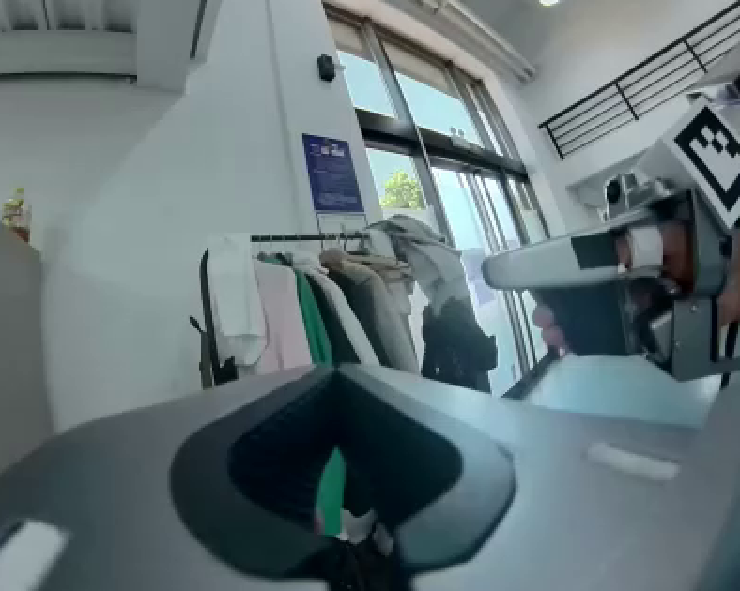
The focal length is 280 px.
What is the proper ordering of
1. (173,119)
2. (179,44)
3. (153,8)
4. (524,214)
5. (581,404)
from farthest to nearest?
1. (524,214)
2. (581,404)
3. (173,119)
4. (179,44)
5. (153,8)

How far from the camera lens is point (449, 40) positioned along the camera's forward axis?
3353 mm

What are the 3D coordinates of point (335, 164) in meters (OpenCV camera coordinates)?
(-0.180, -0.699, 1.390)

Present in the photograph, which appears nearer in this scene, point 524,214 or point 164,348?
point 164,348

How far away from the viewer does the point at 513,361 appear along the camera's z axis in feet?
9.839

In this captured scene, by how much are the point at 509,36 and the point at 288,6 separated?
5.534 m

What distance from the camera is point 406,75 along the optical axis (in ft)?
9.650

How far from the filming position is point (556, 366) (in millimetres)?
3230

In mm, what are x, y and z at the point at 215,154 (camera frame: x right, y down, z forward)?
(-673, -591, 1010)

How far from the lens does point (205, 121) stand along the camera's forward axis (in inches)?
39.12

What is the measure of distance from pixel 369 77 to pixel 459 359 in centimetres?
280.6

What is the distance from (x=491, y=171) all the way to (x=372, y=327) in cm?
352.8

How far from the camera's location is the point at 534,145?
433.0cm

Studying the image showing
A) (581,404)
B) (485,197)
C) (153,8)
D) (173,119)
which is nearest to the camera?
(153,8)

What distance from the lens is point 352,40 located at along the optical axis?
2434mm

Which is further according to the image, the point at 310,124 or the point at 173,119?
the point at 310,124

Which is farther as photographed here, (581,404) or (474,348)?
(581,404)

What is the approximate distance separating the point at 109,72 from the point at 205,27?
1.678ft

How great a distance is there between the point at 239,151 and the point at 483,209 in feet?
9.359

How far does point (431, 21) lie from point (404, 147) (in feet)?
9.370

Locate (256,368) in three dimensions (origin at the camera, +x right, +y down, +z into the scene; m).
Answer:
(-0.331, 0.228, 0.814)

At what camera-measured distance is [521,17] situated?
3689 millimetres

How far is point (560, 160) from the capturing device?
480.8 centimetres
